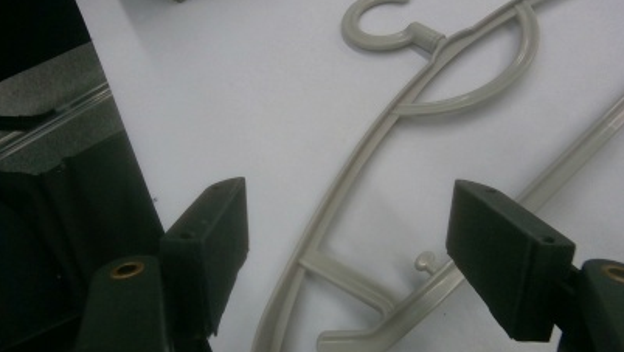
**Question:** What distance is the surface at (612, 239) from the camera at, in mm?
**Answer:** 156 mm, roughly.

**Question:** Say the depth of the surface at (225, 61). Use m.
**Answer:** Maybe 0.262 m.

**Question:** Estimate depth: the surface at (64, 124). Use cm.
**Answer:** Its depth is about 123.3 cm.

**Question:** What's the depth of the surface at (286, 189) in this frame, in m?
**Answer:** It's roughly 0.201 m from the lens.

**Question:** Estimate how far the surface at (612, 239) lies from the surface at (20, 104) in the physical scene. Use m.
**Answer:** It's about 1.757 m.

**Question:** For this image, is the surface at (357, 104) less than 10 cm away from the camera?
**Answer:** No.

